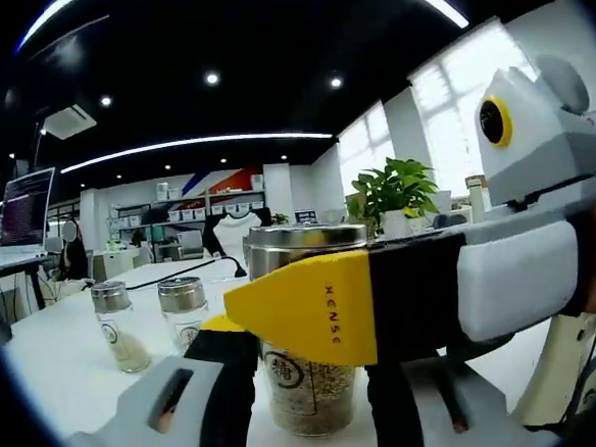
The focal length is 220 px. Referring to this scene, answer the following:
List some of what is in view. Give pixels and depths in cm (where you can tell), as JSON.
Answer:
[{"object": "white table", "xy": [55, 367]}, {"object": "potted plant", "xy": [395, 193], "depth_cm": 79.6}, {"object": "seasoning bottle", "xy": [310, 382], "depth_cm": 8.0}]

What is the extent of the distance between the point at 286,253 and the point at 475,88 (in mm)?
2662

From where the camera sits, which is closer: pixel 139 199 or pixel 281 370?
pixel 281 370

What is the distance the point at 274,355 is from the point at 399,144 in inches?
125.39

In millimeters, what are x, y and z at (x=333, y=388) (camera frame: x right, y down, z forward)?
(15, 81, 81)

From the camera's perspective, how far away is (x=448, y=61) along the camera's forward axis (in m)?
1.50

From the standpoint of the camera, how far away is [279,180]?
18.149 ft

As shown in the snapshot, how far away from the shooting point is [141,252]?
10.353ft

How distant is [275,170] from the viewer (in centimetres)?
553.6

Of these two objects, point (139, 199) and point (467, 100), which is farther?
point (139, 199)

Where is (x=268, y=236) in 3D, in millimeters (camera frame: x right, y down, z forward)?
(-11, 5, 80)

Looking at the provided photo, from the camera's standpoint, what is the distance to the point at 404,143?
2.56 meters

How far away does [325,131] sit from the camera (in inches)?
173.49

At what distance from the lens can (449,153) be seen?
1.93 m

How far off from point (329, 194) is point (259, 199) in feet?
5.68

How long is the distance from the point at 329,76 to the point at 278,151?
2.94m

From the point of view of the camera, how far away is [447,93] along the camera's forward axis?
170.2cm

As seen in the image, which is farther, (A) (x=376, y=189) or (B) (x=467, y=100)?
(B) (x=467, y=100)
